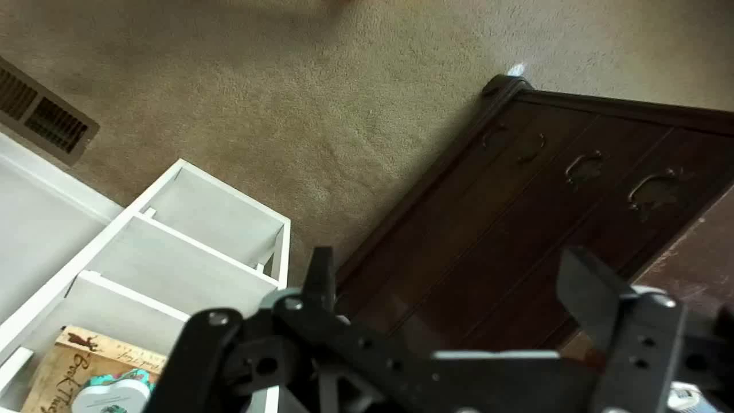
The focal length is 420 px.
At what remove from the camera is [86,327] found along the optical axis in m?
0.61

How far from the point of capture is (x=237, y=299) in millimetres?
857

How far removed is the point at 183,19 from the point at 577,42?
3.332 feet

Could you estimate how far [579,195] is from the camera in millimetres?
664

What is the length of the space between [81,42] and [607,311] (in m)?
1.22

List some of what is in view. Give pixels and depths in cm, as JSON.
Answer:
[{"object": "floor vent", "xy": [54, 124], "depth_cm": 103.9}]

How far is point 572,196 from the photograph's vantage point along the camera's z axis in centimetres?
67.8

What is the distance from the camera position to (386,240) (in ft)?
3.72

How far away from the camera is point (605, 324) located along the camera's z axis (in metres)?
0.13

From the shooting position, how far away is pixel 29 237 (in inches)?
33.93

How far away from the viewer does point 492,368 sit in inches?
3.65

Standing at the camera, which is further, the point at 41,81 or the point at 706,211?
the point at 41,81

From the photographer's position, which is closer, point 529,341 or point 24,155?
point 529,341

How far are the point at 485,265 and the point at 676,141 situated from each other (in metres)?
0.33

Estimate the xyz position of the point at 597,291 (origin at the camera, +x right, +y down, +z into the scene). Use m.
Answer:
(0.072, 0.026, 0.133)

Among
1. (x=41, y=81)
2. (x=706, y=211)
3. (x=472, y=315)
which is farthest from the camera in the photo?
(x=41, y=81)

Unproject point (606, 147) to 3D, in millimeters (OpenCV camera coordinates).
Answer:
(386, -100, 686)

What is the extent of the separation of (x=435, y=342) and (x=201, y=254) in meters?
0.47
